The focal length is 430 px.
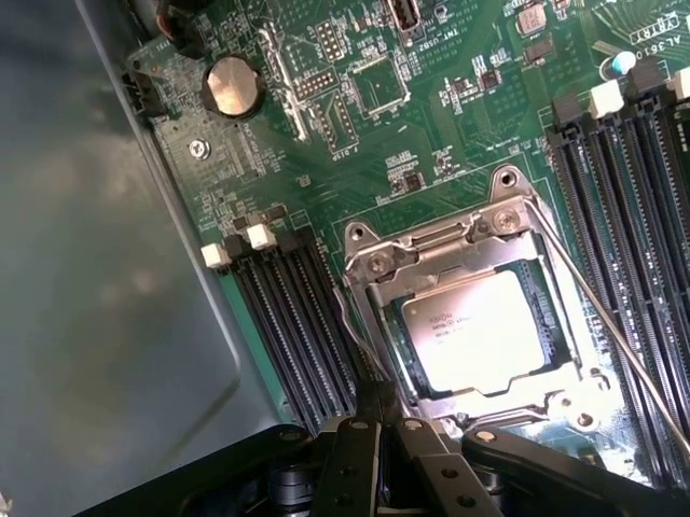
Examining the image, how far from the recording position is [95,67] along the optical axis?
0.508 feet

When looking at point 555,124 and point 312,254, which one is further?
point 312,254

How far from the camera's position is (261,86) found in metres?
0.15

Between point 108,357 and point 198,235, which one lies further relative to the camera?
point 198,235

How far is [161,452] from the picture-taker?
12.8 centimetres

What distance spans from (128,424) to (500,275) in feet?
0.41

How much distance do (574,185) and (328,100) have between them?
88 millimetres

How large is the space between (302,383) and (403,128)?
4.37 inches

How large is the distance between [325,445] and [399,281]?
6.7 cm

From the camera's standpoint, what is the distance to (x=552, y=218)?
0.468 ft

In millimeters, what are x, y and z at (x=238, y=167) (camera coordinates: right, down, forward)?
(-41, -37, 165)

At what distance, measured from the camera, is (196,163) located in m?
0.17

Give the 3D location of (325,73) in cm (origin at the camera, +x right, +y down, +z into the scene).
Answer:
(-0.7, -6.7, 15.0)

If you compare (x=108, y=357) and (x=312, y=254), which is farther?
(x=312, y=254)

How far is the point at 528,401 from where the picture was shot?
15.5cm

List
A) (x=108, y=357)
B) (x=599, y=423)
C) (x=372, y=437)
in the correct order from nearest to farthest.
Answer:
(x=372, y=437) → (x=108, y=357) → (x=599, y=423)

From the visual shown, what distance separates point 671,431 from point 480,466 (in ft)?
0.34

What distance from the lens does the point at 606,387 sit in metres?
0.15

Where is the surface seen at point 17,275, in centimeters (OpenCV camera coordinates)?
(-8.2, 0.3, 10.5)

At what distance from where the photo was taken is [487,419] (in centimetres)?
16.1

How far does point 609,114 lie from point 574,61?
2.5 cm

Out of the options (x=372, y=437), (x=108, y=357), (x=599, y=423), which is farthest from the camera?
(x=599, y=423)

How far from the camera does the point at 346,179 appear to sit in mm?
157
